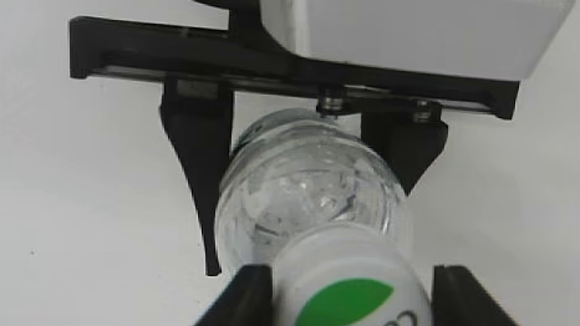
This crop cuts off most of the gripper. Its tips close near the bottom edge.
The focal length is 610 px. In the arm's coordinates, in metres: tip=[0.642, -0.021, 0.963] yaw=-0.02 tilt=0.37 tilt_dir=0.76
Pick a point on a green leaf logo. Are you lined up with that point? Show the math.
Green leaf logo: pixel (336, 307)
Spot straight below the gripper: (354, 312)
Gap right in the picture ≈ -0.007 m
Gap up in the picture ≈ 0.005 m
Picture right, in the arm's axes = (cos(yaw), sin(yaw)) = (cos(-0.02), sin(-0.02)) = (1.000, -0.020)
Picture up, in the arm's axes = (-sin(yaw), cos(yaw)) = (0.020, 1.000)
Move = gap right × picture right + gap up × picture up = -0.007 × (1.000, -0.020) + 0.005 × (0.020, 1.000) = (-0.007, 0.005) m
Goal = tip + move = (0.642, -0.021) + (-0.007, 0.005) = (0.635, -0.016) m
Length of the move = √((-0.007)² + 0.005²) = 0.009 m
Lined up (within 0.02 m)? 0.009 < 0.02, so yes
